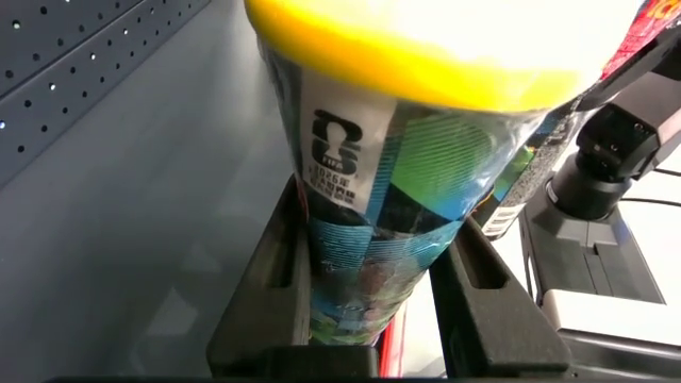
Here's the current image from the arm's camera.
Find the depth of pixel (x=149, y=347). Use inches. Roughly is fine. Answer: 8
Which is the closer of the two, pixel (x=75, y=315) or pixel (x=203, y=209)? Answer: pixel (x=75, y=315)
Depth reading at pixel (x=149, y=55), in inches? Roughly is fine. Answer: 15
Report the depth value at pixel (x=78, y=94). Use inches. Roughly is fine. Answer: 12
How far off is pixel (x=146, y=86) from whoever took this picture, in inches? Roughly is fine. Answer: 14
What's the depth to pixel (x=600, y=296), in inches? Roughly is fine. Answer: 16
